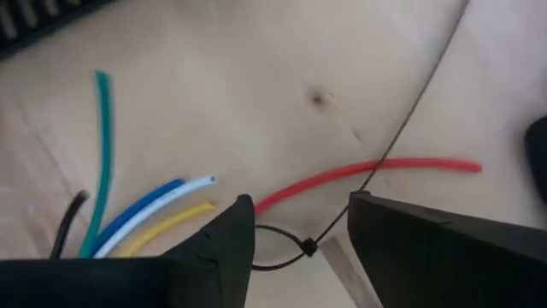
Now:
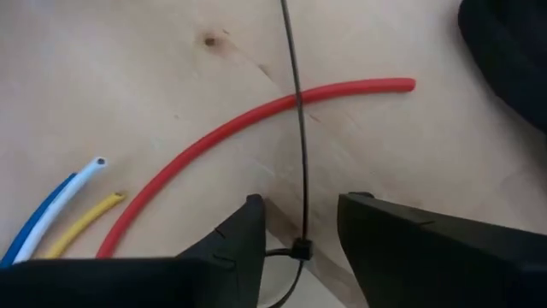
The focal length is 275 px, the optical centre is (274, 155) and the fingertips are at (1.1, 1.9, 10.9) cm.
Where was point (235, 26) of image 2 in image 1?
[339, 94]
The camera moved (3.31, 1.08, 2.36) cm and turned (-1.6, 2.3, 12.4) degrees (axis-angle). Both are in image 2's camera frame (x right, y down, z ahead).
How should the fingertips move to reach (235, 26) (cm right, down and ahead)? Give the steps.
Match in image 1: (339, 94)
Lens distortion: small
Corrected for the turn = (339, 94) rotated by (1.6, -2.3, -12.4) degrees = (313, 75)
Disparity in x = 313 − 235 = 78 px
Pixels from centre = 313 − 274 = 39 px
Depth = (focal length × move right − pixels from centre × move ahead) / disparity = (275 × 3.31 − 39 × 2.36) / 78 = (910.25 − 92.04) / 78 = 818.21 / 78 = 10.5 cm
Right of the camera = (x − centre x) × depth / focal length = (235 − 274) × 10.5 / 275 = -1.5 cm
Down from the camera = (y − centre y) × depth / focal length = (26 − 155) × 10.5 / 275 = -4.9 cm
Offset = (right, down, depth) − fingertips = (-1.5, -4.9, 10.5) − (1.1, 1.9, 10.9) = (-2.6, -6.8, -0.4) cm
Between the fingers? no
